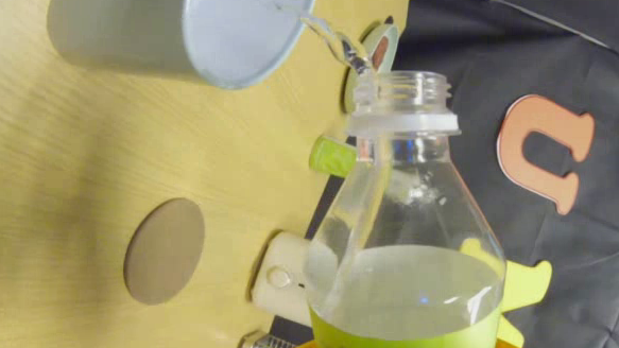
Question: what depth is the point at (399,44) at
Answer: 80.4 cm.

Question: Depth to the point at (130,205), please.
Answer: 21.3 cm.

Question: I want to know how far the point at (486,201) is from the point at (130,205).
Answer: 72.3 cm.

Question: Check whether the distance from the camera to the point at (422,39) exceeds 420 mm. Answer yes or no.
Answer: Yes.

